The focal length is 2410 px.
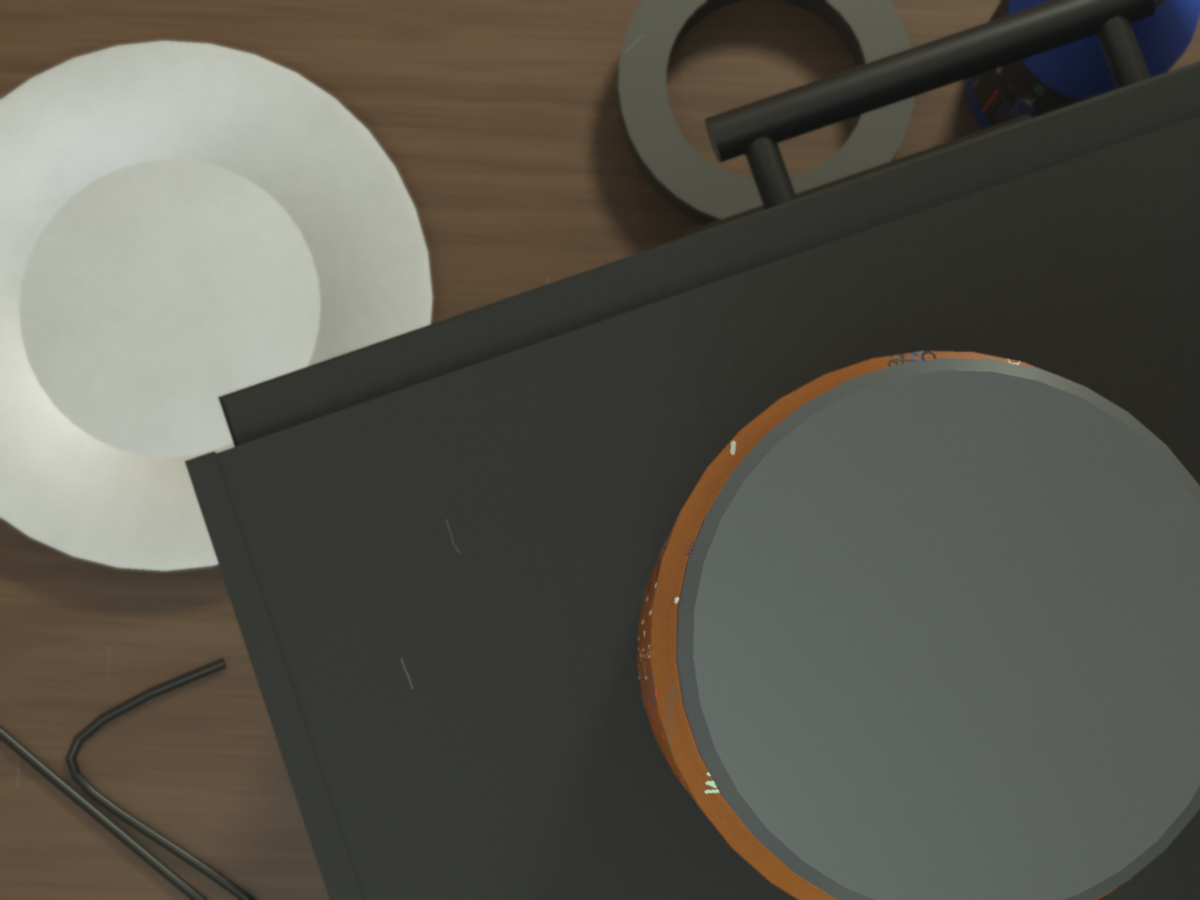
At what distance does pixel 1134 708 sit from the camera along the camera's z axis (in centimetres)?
32.8

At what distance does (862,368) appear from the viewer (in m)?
0.351

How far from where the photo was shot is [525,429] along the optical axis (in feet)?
1.564

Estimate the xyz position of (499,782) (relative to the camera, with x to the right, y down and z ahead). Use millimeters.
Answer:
(-20, 65, 470)

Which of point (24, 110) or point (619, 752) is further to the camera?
point (24, 110)

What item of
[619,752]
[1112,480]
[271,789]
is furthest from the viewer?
[271,789]

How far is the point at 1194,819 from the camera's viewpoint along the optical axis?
47.0 cm

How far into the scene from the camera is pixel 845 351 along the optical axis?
1.569 ft

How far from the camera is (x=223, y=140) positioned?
3.021ft

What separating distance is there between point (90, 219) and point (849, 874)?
655 millimetres

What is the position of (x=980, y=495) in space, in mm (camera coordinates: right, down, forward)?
(52, 6, 330)

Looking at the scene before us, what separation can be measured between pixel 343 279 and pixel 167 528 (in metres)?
0.115

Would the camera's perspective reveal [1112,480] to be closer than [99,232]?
Yes

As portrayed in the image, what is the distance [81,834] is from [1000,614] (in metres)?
0.639

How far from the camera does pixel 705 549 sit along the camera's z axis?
330 mm

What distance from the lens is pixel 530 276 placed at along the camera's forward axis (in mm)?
924

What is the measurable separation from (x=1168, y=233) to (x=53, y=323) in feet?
1.783
